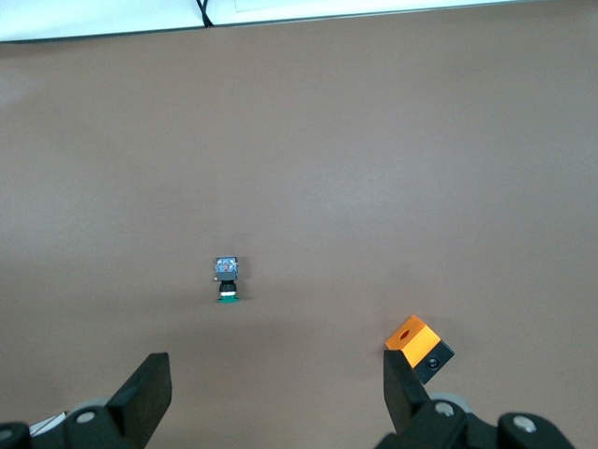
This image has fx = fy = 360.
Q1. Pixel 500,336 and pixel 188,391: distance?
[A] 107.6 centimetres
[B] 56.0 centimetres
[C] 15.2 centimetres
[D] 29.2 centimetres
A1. [B] 56.0 centimetres

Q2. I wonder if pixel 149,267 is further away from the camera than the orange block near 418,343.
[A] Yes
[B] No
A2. [A] Yes

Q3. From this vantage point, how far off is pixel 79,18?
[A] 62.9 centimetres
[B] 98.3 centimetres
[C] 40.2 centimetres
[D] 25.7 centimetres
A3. [A] 62.9 centimetres

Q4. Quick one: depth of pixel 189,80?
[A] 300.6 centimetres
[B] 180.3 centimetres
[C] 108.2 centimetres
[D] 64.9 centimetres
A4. [D] 64.9 centimetres

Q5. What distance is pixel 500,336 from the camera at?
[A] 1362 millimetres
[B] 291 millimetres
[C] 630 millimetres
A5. [C] 630 millimetres

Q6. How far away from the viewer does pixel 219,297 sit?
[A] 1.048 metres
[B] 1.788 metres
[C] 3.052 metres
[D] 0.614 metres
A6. [D] 0.614 metres

